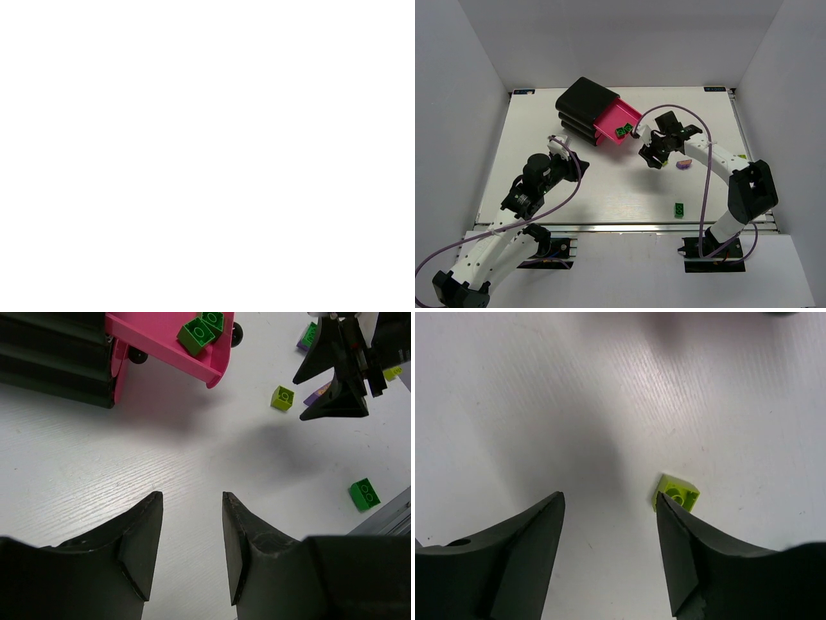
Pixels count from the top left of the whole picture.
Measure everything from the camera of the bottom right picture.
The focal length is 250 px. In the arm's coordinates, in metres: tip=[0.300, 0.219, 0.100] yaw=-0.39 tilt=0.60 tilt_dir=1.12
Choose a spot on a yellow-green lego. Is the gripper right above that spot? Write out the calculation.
Yellow-green lego: at (677, 493)
Spot straight below the gripper: (609, 460)
Gap right in the image ≈ 0.060 m
Gap up in the image ≈ -0.026 m
Image right, in the arm's axes = (cos(yaw), sin(yaw)) = (cos(-0.39), sin(-0.39)) = (0.925, -0.380)
Image up, in the arm's axes = (-sin(yaw), cos(yaw)) = (0.380, 0.925)
Move = gap right × image right + gap up × image up = 0.060 × (0.925, -0.380) + (-0.026) × (0.380, 0.925) = (0.046, -0.047) m
Target = tip + move = (0.300, 0.219) + (0.046, -0.047) = (0.346, 0.172) m
Distance to move = √(0.046² + (-0.047)²) = 0.066 m
Lined up (within 0.02 m)? 0.066 ≥ 0.02, so no
